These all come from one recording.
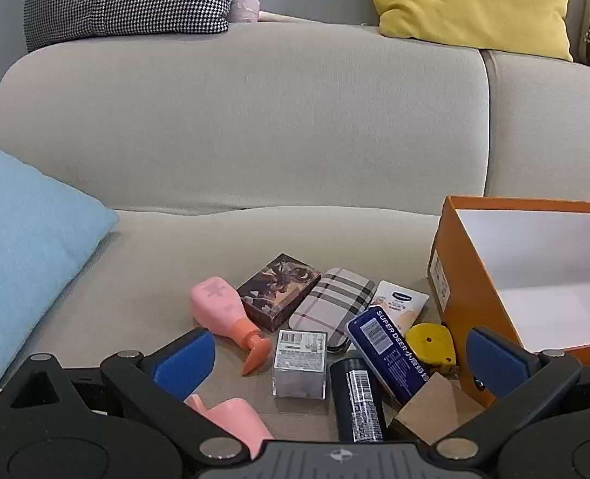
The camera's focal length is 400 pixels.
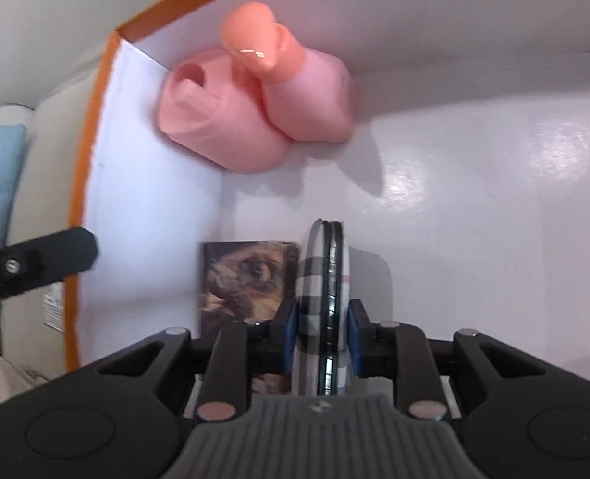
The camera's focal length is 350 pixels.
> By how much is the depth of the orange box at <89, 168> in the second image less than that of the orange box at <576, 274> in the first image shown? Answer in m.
0.306 m
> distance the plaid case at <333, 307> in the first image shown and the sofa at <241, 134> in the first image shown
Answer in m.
0.348 m
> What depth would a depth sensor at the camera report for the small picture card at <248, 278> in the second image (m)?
0.192 m
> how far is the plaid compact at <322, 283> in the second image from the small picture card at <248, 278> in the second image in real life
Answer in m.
0.076 m
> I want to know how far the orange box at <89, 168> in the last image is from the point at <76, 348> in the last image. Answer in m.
0.084 m
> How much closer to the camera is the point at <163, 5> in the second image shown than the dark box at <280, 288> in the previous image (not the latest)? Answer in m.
0.277 m
